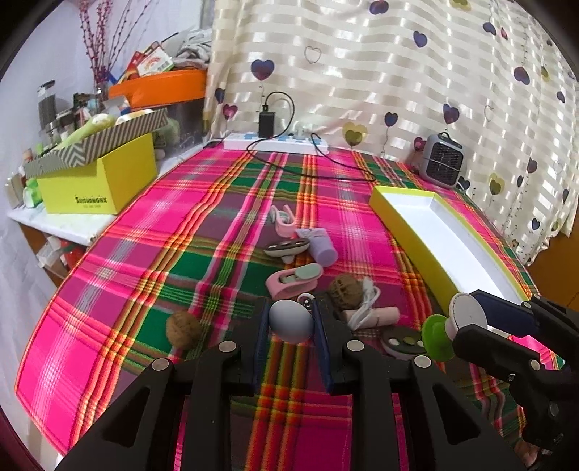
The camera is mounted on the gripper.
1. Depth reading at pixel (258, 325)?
3.7 inches
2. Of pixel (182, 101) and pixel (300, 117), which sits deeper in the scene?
pixel (300, 117)
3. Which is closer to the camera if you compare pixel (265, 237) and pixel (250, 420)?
pixel (250, 420)
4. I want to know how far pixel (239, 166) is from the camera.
16.1 inches
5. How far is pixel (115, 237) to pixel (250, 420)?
10.6 inches
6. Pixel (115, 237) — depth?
9.1 inches
